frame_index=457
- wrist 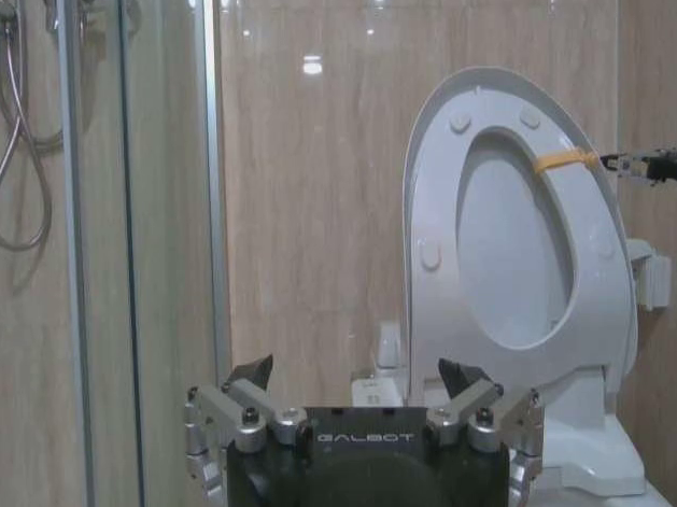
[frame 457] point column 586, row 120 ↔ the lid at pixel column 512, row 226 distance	504 millimetres
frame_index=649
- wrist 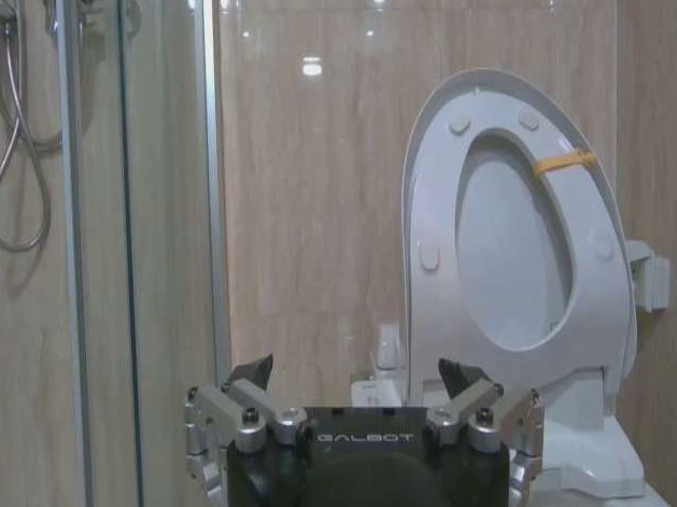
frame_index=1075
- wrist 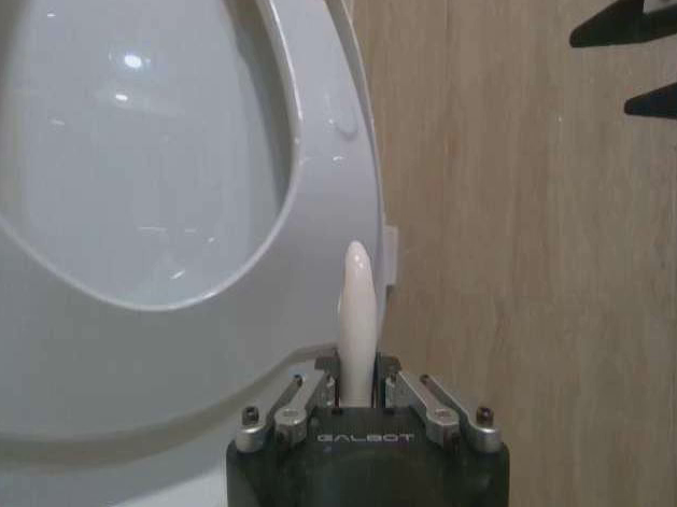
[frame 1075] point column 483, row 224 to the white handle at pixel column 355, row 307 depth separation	395 millimetres
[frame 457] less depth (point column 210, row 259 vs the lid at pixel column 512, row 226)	The lid at pixel column 512, row 226
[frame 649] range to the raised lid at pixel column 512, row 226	667 millimetres
